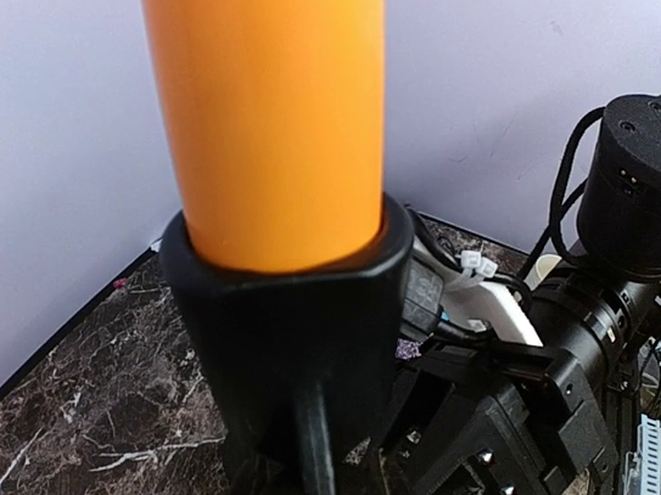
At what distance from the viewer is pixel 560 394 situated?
0.117 m

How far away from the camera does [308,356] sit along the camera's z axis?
64 millimetres

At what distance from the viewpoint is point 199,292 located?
6.0 centimetres

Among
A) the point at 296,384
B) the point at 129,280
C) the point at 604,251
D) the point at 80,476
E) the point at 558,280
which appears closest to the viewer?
the point at 296,384

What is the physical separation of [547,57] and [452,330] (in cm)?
61.7

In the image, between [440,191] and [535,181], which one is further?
[440,191]

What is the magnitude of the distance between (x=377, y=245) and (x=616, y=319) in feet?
0.513

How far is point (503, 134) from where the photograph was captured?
684mm

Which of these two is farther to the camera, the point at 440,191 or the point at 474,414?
the point at 440,191

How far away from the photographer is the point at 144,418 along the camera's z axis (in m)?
0.420

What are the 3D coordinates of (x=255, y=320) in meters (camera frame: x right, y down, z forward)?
(-0.011, 0.011, 0.060)

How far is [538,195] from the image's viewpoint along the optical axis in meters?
0.715

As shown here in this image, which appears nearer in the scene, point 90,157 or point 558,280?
point 558,280

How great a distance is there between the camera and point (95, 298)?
56.1 centimetres

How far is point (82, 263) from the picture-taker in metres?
0.524

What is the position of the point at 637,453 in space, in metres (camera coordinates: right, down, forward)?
(0.421, 0.274, 0.414)

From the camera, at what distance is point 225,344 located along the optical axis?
0.064 m

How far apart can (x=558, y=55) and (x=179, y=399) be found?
74.2 cm

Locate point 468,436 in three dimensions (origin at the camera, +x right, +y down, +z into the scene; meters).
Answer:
(0.046, 0.062, 0.124)

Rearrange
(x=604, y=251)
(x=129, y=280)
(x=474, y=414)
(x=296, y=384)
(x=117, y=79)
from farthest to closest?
(x=129, y=280) → (x=117, y=79) → (x=604, y=251) → (x=474, y=414) → (x=296, y=384)

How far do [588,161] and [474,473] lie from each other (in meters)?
0.685

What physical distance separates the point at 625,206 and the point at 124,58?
0.565 meters

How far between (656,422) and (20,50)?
3.125ft
